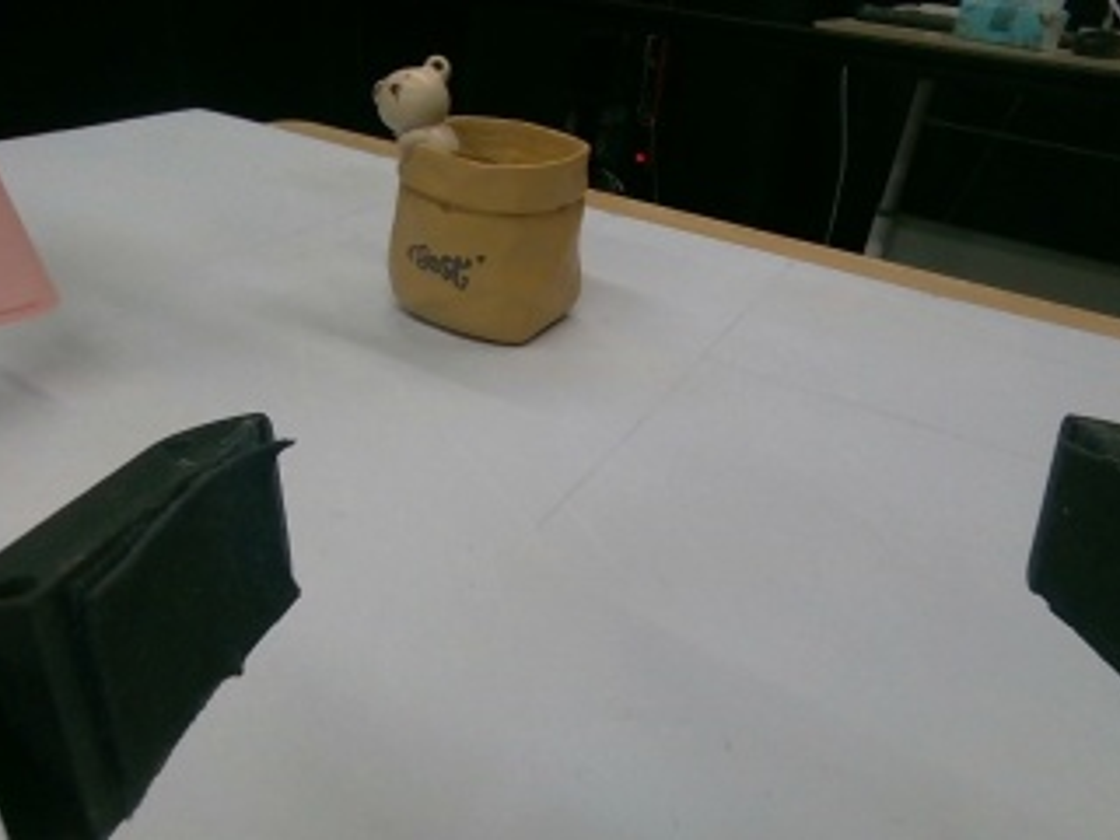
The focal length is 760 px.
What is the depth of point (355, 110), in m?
1.469
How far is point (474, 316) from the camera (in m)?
0.315
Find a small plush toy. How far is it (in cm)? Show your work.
Position in the image: (411, 96)
Edges: (411, 66), (418, 146)
Apparent span = sqrt((418 - 411)**2 + (146 - 66)**2) = 80 px
Actual span ~ 2.9 cm
Depth = focal length * actual span / apparent span = 760 * 2.9 / 80 = 27.6 cm
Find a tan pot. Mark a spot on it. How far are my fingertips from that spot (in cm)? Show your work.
Where the fingertips would meet: pixel (653, 464), depth ~ 11.2 cm
Tan pot: pixel (488, 208), depth ~ 29.1 cm
Forward = object depth - fingertip depth = 29.1 - 11.2 = 17.9 cm
Right of the fingertips ~ -4.9 cm
Down from the fingertips ~ -8.7 cm
Distance = sqrt(forward**2 + right**2 + down**2) = sqrt(17.9**2 + (-4.9)**2 + (-8.7)**2) = 20.5 cm
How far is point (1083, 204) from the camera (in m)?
1.445
